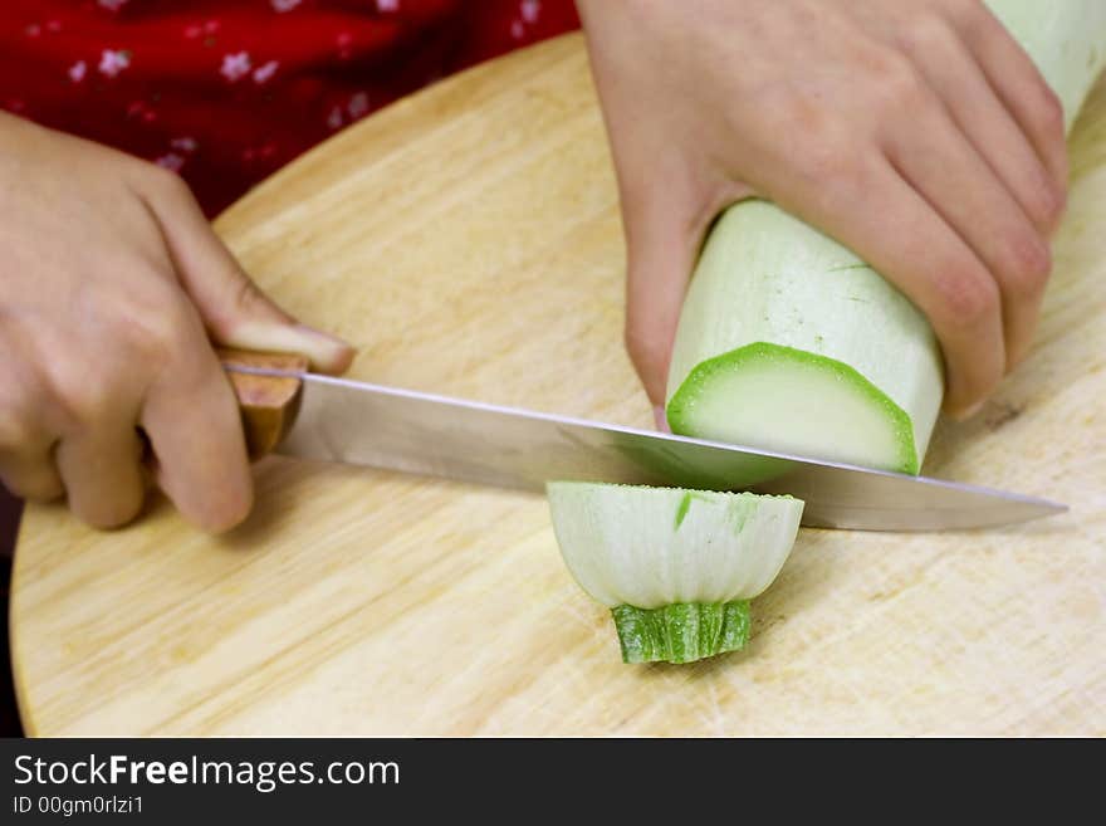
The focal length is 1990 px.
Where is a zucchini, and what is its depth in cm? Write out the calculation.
Pixel: (673, 562)
Edges: (557, 539), (773, 577)
Size in the image = sqrt((773 - 557)**2 + (577 - 539)**2) = 219 px
True size ~ 5.2 cm
Distance from the camera = focal length * true size / size in the image = 1990 * 5.2 / 219 = 47.3 cm
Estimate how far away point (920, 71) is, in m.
0.510
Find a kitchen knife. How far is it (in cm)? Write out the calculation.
Pixel: (578, 451)
Edges: (239, 401), (1062, 508)
Size in the image = sqrt((1062 - 239)**2 + (508 - 401)**2) = 830 px
True size ~ 21.8 cm
Distance from the camera = focal length * true size / size in the image = 1990 * 21.8 / 830 = 52.3 cm
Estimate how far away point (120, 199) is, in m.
0.529
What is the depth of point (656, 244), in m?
0.524
